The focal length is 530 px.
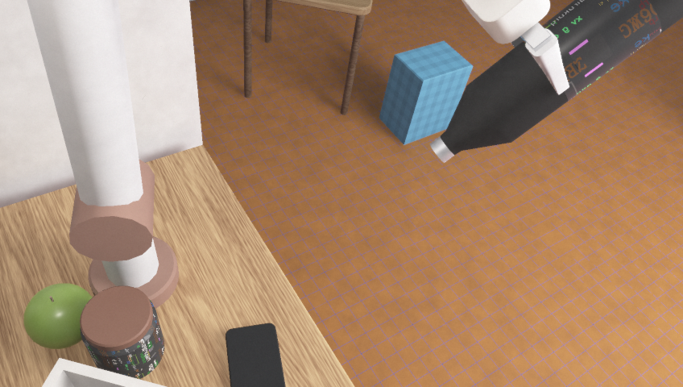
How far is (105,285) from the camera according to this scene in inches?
28.94

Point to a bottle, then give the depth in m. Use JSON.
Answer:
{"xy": [526, 86], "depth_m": 0.592}

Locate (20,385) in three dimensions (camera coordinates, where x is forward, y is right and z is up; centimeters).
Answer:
(66.9, -40.3, -24.1)

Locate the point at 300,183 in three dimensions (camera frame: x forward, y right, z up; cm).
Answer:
(181.8, -14.2, 3.4)

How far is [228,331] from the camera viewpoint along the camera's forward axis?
743mm

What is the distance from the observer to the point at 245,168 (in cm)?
182.8

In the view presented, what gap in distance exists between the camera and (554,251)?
5.808 ft

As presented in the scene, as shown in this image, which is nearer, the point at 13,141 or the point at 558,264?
the point at 13,141

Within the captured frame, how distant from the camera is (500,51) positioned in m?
2.52

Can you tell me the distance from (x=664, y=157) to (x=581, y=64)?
1902 mm

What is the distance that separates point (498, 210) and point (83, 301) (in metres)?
1.47

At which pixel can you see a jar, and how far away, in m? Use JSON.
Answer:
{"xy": [122, 331], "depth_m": 0.622}

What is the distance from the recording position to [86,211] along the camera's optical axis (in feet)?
1.97

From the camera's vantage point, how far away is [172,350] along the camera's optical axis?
724mm

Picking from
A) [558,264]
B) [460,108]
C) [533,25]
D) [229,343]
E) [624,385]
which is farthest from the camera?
[558,264]

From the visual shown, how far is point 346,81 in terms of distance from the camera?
196.0 cm

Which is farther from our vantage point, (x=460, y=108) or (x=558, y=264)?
(x=558, y=264)

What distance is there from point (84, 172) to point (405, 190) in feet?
4.55

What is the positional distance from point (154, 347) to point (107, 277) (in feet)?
0.46
